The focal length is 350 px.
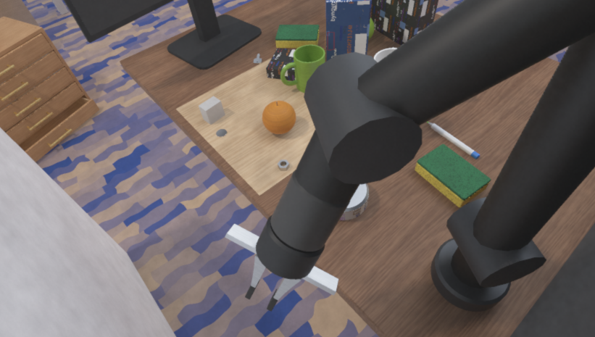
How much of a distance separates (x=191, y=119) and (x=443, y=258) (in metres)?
0.56

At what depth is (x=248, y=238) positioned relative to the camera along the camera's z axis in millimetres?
375

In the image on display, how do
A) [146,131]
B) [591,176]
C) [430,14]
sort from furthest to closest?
1. [146,131]
2. [430,14]
3. [591,176]

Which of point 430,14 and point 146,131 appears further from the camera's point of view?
point 146,131

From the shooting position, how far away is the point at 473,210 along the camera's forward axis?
1.384 feet

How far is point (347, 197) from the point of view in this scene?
0.31 meters

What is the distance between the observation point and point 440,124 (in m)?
0.71

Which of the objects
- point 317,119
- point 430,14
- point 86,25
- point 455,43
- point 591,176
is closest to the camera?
point 455,43

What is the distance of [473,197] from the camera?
1.945 feet

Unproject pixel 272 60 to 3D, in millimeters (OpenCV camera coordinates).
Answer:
(-59, -256, 842)

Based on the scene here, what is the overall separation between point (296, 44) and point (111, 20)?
0.42 meters

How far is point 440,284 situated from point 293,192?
298 millimetres

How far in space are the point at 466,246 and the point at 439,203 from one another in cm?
18.3

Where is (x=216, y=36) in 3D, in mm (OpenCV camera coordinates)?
(-221, -359, 964)

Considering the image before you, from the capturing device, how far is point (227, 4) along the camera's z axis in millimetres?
2610

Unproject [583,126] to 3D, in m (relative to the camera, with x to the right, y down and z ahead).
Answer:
(0.196, -0.029, 0.242)

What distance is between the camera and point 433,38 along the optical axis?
22.5 centimetres

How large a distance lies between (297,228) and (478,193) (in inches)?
16.26

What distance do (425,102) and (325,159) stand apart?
0.09 m

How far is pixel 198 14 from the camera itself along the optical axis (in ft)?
2.92

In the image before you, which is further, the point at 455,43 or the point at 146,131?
the point at 146,131

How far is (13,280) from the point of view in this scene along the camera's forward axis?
0.43m

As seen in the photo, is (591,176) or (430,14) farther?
(430,14)
